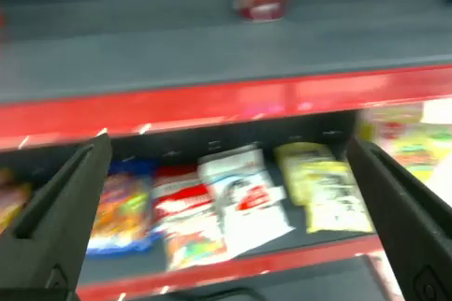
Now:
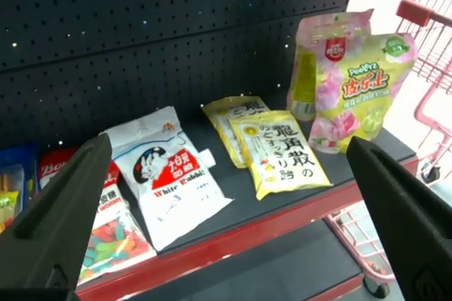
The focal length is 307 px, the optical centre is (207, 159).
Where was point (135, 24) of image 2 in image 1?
hidden
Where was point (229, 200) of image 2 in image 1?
[292, 228]
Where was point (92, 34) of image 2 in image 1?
hidden
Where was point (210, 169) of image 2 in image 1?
[280, 202]
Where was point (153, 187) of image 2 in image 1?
[236, 209]
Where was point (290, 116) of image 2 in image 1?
[346, 169]
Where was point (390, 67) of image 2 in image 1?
[436, 149]
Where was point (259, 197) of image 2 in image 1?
[309, 232]
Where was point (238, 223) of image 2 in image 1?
[292, 247]
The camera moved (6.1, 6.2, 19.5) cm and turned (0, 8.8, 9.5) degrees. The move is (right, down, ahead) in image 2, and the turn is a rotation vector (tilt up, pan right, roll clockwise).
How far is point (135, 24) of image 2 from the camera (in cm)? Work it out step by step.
Same point in image 1: hidden, so can't triangulate
Depth ≈ 50.5 cm
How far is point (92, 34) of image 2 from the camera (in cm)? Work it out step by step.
Same point in image 1: hidden, so can't triangulate
Depth ≈ 48.8 cm
